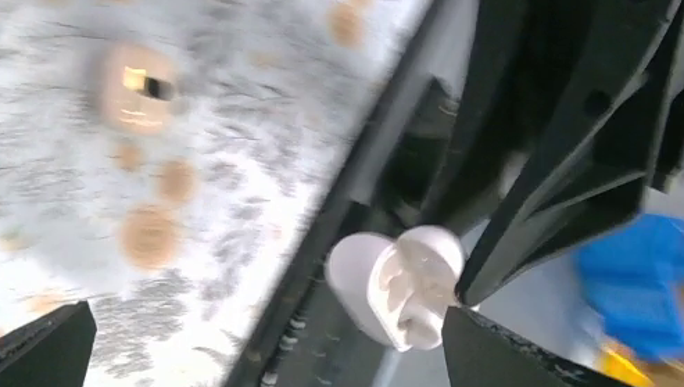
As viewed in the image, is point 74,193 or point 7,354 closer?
point 7,354

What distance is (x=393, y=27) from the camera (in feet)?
1.896

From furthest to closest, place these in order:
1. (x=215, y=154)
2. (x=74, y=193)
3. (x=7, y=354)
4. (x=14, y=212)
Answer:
(x=215, y=154), (x=74, y=193), (x=14, y=212), (x=7, y=354)

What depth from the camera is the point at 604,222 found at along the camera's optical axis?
0.783 feet

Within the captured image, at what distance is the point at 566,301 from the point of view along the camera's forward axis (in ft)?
2.824

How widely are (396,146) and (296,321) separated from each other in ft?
0.629

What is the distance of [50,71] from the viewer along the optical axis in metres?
0.332

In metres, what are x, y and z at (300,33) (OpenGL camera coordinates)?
(-0.035, 0.126, -0.486)

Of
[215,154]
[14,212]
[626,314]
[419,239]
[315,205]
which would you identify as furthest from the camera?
[626,314]

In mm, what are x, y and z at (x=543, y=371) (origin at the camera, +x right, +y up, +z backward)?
(33, -29, -100)

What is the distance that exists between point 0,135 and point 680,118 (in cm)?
31.4

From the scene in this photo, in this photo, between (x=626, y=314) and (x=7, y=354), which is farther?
(x=626, y=314)

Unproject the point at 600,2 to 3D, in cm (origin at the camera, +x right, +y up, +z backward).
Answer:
(7.5, 5.6, -19.0)

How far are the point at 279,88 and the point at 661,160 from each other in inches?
11.60

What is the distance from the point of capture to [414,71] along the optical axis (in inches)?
23.70

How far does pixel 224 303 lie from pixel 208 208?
0.069 m

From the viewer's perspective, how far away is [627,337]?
93.3 cm

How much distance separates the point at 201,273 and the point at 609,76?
292mm

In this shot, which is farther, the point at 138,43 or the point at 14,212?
the point at 138,43

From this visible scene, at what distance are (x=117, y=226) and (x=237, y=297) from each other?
0.360 feet

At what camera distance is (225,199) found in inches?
16.66

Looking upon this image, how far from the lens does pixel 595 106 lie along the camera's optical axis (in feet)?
0.648

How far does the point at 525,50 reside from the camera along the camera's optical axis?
0.726 feet
